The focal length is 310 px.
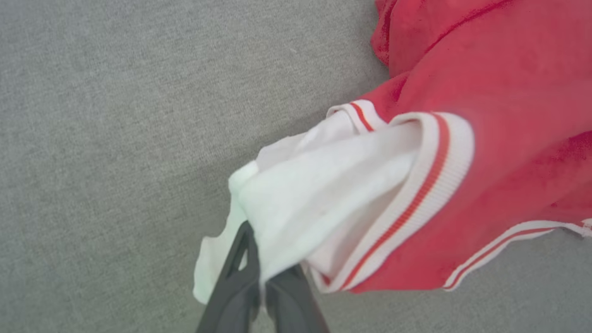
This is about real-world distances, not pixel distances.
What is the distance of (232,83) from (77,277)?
141mm

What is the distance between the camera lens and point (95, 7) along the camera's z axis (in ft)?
0.663

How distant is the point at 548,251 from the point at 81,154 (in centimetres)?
29.7

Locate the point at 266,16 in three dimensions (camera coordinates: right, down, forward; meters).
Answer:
(-0.021, -0.105, 0.216)

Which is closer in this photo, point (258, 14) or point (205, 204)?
point (205, 204)

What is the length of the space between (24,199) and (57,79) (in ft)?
0.258

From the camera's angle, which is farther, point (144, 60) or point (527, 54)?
point (144, 60)

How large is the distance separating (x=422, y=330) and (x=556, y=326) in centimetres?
9.6

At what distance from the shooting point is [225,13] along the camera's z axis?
21.2cm

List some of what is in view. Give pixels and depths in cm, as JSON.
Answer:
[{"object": "garment", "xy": [527, 79], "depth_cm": 14.3}]

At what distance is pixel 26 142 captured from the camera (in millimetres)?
163

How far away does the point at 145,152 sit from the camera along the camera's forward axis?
0.563ft

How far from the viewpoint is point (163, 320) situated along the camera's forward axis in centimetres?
14.9

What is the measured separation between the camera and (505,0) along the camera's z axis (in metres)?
0.160

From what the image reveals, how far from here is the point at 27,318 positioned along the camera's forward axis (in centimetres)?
13.5

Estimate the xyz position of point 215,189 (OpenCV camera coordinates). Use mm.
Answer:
(-46, 13, 173)

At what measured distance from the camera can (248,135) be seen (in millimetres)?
185
